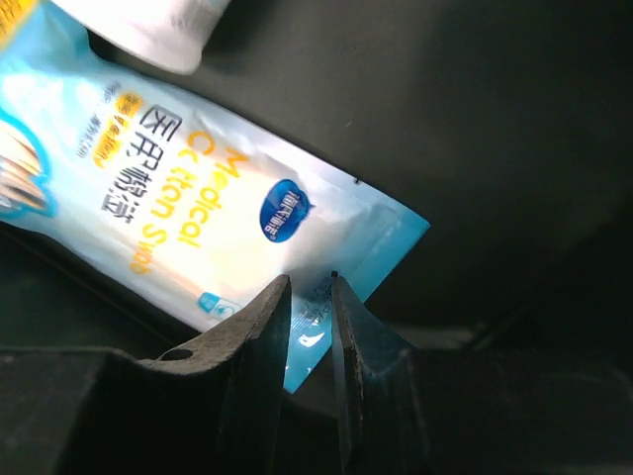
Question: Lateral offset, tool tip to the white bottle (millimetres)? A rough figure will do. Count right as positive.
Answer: -33

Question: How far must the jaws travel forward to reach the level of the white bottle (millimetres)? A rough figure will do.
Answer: 16

